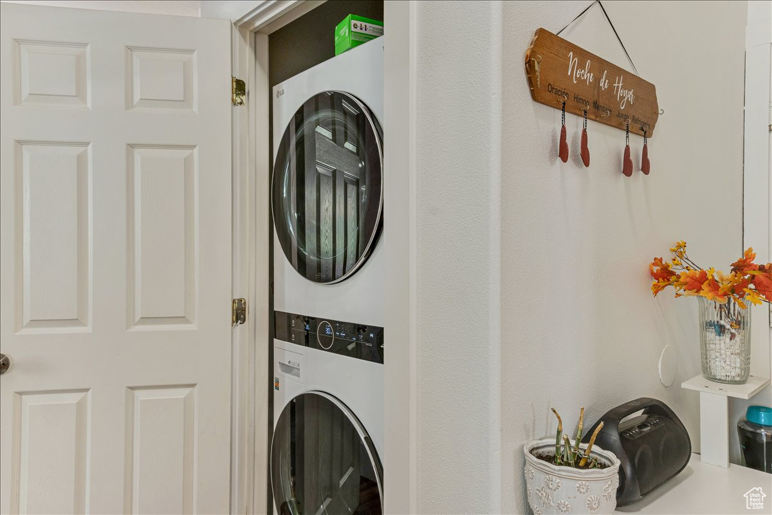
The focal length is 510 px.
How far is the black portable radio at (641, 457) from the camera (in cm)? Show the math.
Endpoints: (582, 442), (660, 400)
True size ≈ 18.3 cm
Size in pixels = sqrt((660 - 582)^2 + (442 - 400)^2) = 89 px
Distance from the camera = focal length * true size / size in pixels = 510 * 18.3 / 89 = 104.9 cm
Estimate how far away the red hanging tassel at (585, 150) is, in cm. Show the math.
Endpoints: (583, 128), (586, 167)
True size ≈ 8.0 cm
Size in pixels = sqrt((586 - 583)^2 + (167 - 128)^2) = 39 px
Distance from the camera = focal length * true size / size in pixels = 510 * 8.0 / 39 = 104.6 cm
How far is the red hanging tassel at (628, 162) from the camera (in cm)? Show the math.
Endpoints: (628, 144), (626, 176)
True size ≈ 7.5 cm
Size in pixels = sqrt((628 - 626)^2 + (176 - 144)^2) = 32 px
Distance from the camera = focal length * true size / size in pixels = 510 * 7.5 / 32 = 119.5 cm
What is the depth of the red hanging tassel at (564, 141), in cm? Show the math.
Endpoints: (563, 125), (563, 162)
True size ≈ 7.4 cm
Size in pixels = 162 - 125 = 37 px
Distance from the camera = focal length * true size / size in pixels = 510 * 7.4 / 37 = 102.0 cm
